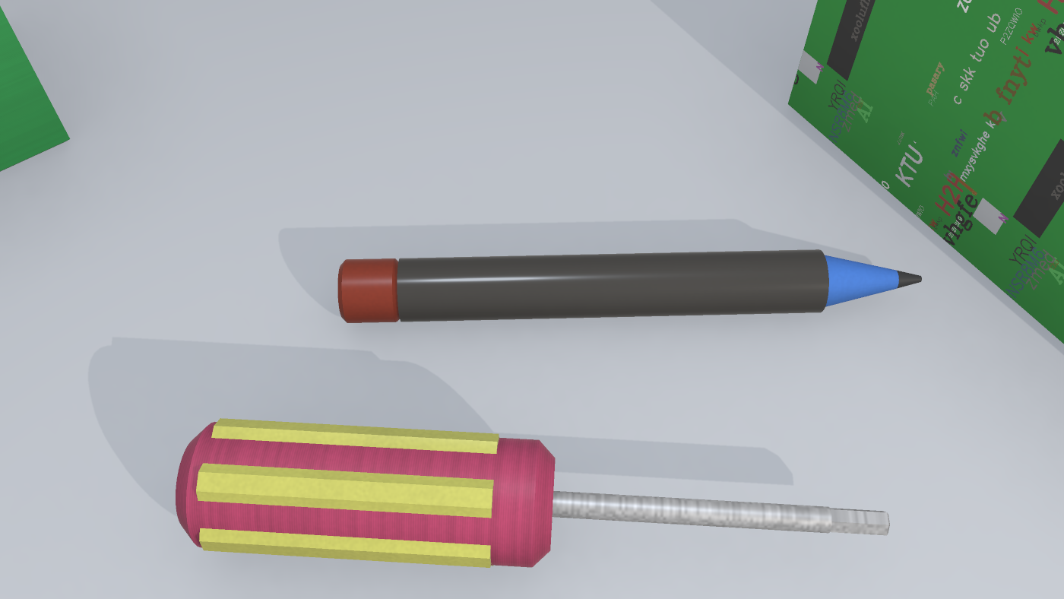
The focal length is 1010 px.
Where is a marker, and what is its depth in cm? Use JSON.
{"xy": [605, 285], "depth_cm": 20.4}
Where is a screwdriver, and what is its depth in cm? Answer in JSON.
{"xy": [420, 496], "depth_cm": 16.5}
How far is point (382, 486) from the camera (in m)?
0.17
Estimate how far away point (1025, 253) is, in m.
0.21
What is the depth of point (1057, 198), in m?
0.19
